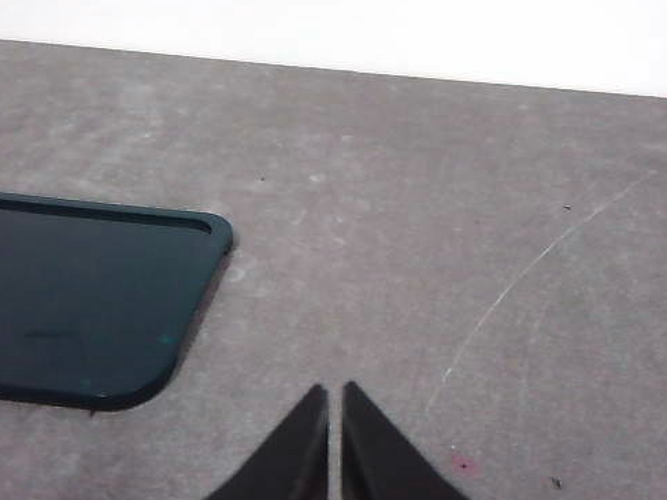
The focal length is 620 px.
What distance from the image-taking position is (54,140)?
49.5cm

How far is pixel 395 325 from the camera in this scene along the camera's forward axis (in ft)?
1.075

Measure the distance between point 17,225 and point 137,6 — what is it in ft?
1.268

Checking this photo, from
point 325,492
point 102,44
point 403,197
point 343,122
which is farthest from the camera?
point 102,44

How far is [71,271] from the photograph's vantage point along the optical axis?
345 millimetres

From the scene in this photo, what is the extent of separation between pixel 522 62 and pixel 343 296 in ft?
1.445

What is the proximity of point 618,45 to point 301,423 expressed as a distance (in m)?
0.671

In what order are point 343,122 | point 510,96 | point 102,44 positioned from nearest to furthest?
point 343,122
point 510,96
point 102,44

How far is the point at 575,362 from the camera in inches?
12.27

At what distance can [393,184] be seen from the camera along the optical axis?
46.7 cm

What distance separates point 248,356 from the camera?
0.301 m

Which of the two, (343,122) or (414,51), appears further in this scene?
(414,51)

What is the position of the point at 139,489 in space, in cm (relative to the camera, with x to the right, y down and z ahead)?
(-7.4, 9.2, 23.6)

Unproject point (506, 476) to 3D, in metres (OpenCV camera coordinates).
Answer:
(0.070, 0.092, 0.251)

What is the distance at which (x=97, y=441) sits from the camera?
0.253 meters

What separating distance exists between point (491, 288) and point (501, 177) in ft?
0.509

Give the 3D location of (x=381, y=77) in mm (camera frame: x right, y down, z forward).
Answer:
(53, -191, 686)

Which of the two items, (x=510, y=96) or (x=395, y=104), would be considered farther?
(x=510, y=96)

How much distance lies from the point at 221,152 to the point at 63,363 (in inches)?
9.90

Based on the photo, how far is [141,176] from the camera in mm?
453

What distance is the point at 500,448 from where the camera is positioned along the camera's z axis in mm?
263

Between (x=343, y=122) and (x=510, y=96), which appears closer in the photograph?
(x=343, y=122)

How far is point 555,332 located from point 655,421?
0.066 m
